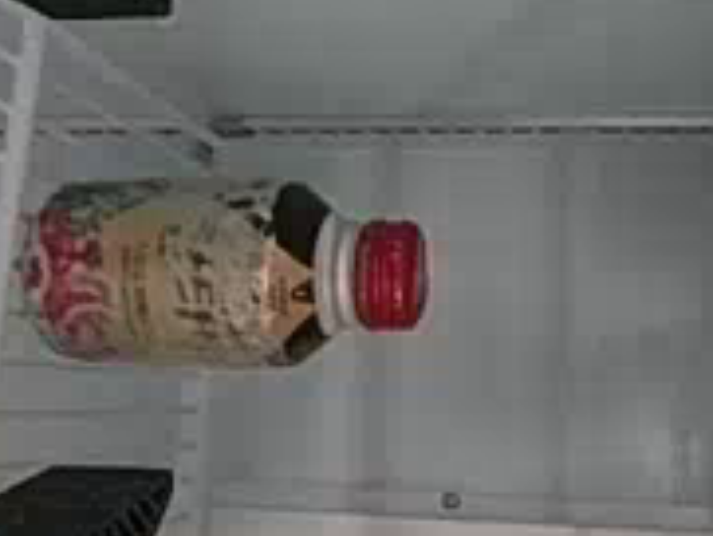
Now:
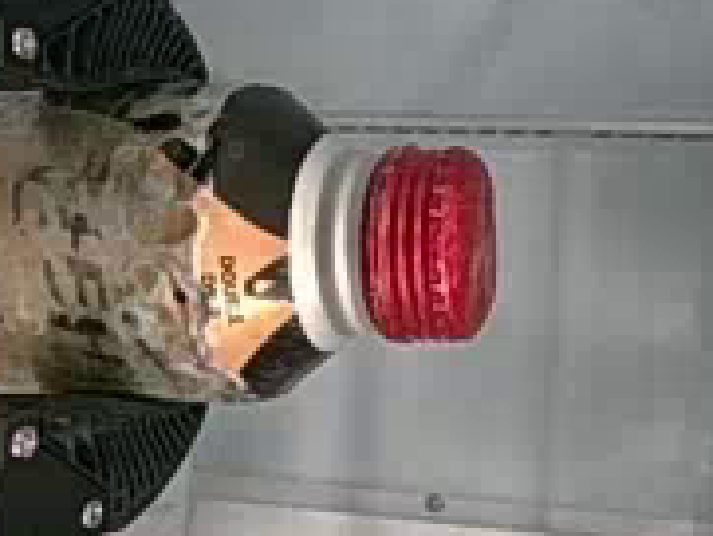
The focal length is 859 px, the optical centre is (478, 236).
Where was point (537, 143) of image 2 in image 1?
[542, 140]
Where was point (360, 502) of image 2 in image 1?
[375, 503]
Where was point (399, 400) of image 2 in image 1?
[411, 399]
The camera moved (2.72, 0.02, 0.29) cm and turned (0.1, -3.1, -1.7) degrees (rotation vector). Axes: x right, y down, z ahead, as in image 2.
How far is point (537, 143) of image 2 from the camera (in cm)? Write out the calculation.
Match in image 1: (542, 140)
Lens distortion: small
Without the rotation = (542, 140) rotated by (-0.1, 3.1, 1.7) degrees = (592, 144)
Disparity in x = 592 - 537 = 55 px
Pixels from centre = 592 - 478 = 114 px
Depth = (focal length · move right - pixels from centre · move ahead) / disparity = (859 · 2.72 - 114 · 0.29) / 55 = (2336.48 - 33.06) / 55 = 2303.42 / 55 = 41.9 cm
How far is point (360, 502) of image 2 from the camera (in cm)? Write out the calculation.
Match in image 1: (375, 503)
Lens distortion: small
Without the rotation = (375, 503) rotated by (-0.1, 3.1, 1.7) degrees = (414, 501)
Disparity in x = 414 - 360 = 54 px
Pixels from centre = 414 - 478 = -64 px
Depth = (focal length · move right - pixels from centre · move ahead) / disparity = (859 · 2.72 - (-64) · 0.29) / 54 = (2336.48 - (-18.56)) / 54 = 2355.04 / 54 = 43.6 cm
